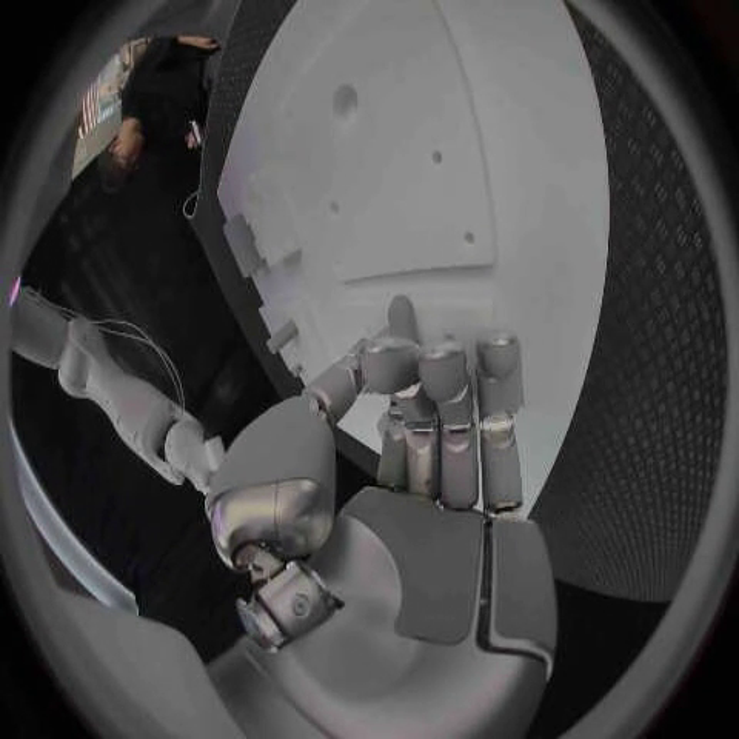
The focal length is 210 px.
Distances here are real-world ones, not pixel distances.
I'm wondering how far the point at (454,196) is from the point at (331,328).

About 15.1 cm, straight-line.

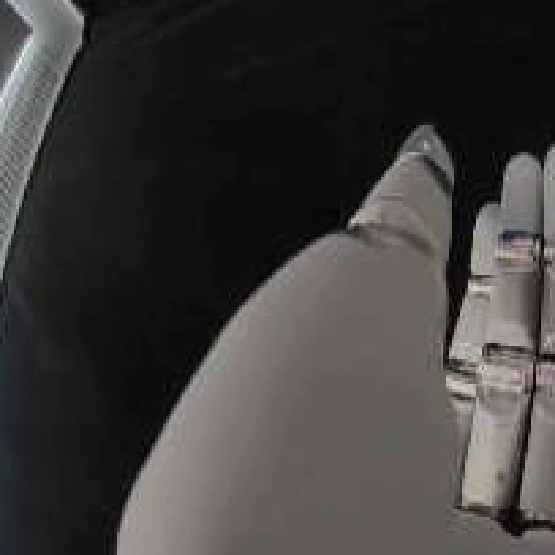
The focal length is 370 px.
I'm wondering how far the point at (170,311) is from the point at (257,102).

About 41.9 cm, straight-line.

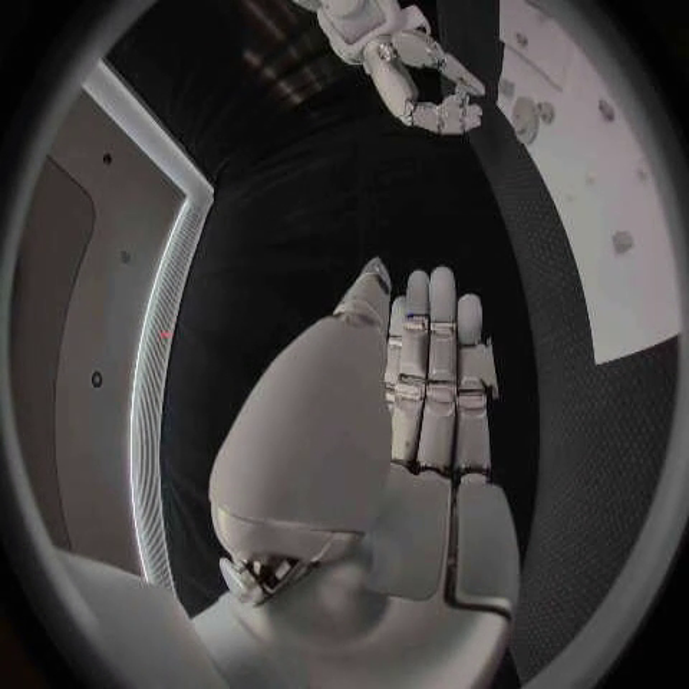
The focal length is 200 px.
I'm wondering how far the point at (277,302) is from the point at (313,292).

About 16.8 cm, straight-line.

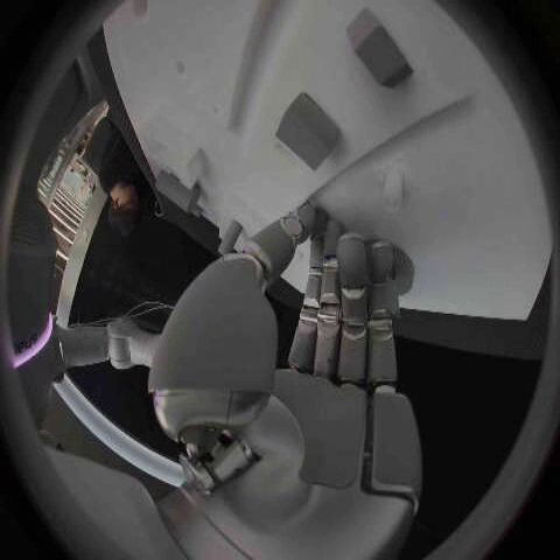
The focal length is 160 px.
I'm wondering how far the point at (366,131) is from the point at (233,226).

About 15.6 cm, straight-line.

